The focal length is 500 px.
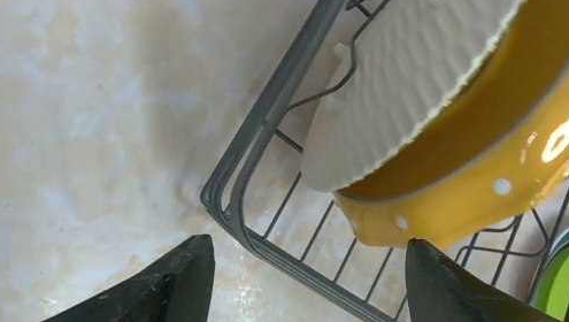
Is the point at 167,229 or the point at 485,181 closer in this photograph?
the point at 485,181

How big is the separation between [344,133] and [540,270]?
11.96 inches

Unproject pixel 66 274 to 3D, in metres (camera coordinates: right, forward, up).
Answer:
(-0.118, 0.269, -0.061)

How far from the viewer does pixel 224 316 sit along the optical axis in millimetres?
310

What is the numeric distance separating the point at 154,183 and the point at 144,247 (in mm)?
38

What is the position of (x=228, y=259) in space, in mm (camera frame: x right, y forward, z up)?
(-35, 312, -62)

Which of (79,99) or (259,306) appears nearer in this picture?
(79,99)

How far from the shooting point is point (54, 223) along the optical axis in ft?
0.877

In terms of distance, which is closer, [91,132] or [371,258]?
[91,132]

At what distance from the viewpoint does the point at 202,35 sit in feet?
1.020

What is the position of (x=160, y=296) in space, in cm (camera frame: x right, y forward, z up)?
(-2.5, 9.8, -2.7)

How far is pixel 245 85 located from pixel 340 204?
11.7cm

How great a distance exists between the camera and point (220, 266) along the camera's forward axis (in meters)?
0.310

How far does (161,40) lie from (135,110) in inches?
1.77

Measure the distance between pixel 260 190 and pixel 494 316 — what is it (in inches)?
9.68

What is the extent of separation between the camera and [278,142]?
332mm

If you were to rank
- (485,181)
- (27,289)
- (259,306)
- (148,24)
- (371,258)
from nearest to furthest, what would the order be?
(485,181) < (27,289) < (148,24) < (259,306) < (371,258)

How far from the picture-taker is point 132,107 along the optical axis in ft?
0.948

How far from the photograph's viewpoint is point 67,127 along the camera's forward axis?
27.2 cm

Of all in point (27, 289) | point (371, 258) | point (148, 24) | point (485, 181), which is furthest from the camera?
point (371, 258)

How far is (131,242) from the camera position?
28.6cm

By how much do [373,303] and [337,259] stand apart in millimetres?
49

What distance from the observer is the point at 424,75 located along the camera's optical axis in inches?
7.91
